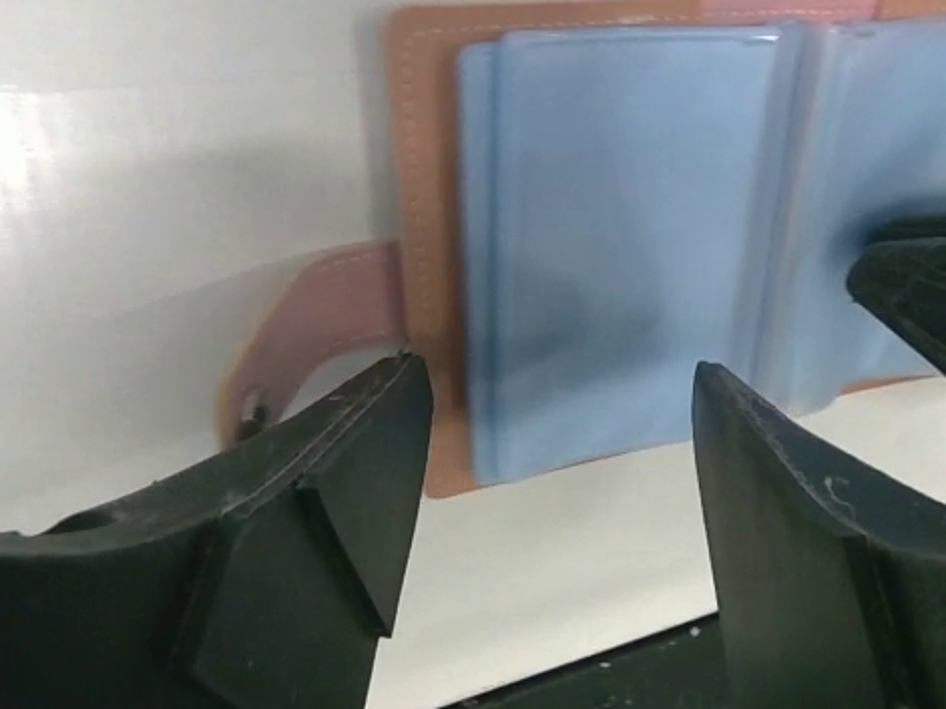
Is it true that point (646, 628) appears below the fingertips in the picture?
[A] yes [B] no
A
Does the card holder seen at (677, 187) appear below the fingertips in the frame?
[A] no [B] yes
A
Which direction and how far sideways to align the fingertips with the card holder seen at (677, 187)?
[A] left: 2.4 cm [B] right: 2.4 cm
B
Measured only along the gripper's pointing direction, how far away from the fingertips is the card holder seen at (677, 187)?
3.4 cm
